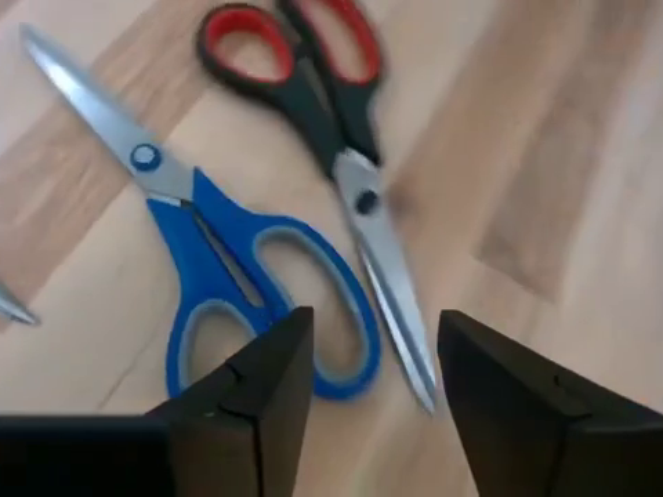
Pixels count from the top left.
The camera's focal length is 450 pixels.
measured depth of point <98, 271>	6.5 inches
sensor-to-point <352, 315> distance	6.7 inches
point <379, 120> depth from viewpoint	7.8 inches
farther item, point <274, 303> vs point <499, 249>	Point <499, 249>
